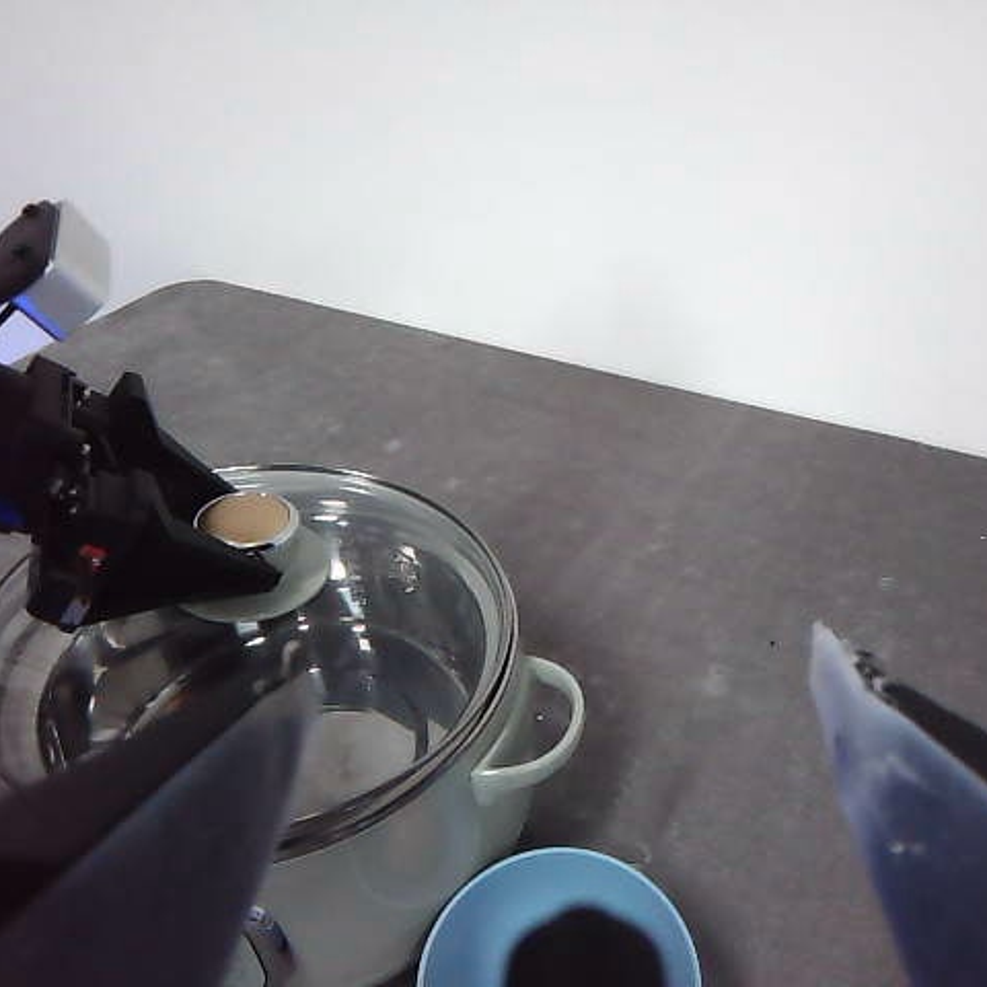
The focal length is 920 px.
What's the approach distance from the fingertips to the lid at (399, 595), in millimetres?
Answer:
342 millimetres.
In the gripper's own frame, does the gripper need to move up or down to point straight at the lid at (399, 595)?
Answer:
Down.
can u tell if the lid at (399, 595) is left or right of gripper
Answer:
Left.
